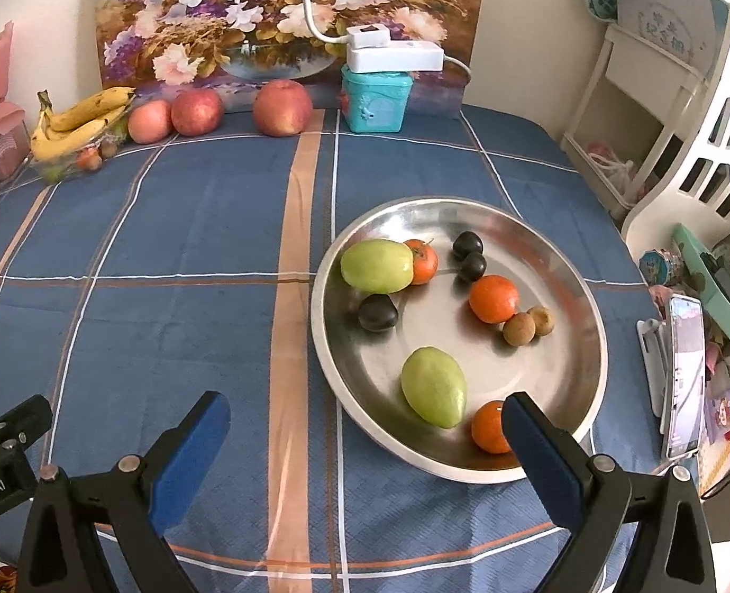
depth at the spot at 115,308 (cm) = 22
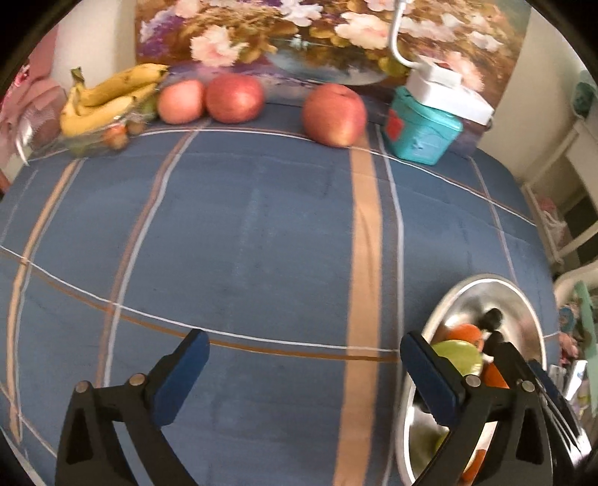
depth at the spot at 168,108 (cm) = 21
